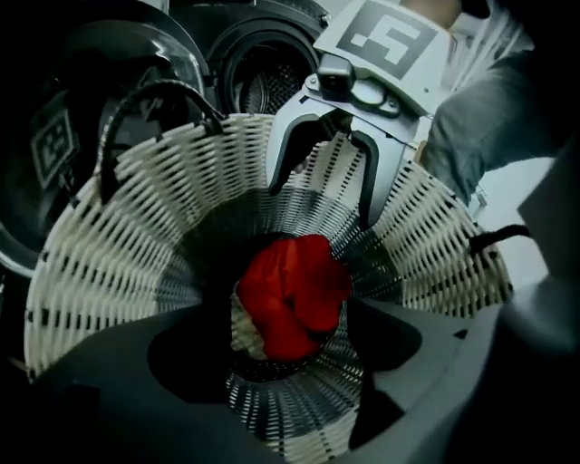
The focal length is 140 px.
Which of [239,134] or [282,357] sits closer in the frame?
[239,134]

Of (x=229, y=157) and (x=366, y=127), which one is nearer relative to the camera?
(x=366, y=127)

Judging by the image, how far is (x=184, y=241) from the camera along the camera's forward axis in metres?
0.17

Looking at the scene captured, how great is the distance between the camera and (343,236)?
307 mm

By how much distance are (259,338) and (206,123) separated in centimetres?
41.1

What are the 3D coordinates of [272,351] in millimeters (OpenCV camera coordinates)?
(-34, 230, 217)

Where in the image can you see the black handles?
(186, 89)

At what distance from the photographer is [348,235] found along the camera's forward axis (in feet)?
0.96

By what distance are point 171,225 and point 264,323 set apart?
23.4cm

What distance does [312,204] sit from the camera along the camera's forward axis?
31.2 cm

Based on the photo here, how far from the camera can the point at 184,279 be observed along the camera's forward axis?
18.0 centimetres

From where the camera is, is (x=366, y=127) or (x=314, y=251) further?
(x=314, y=251)

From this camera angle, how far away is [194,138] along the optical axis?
108mm

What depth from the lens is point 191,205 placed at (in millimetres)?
152

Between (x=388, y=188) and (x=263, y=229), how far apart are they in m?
0.29

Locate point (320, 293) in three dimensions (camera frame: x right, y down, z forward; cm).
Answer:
(6.2, 12.0, 25.8)

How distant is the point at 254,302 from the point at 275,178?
22.2 cm

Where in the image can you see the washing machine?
(264,82)

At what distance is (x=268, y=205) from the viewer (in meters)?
0.30
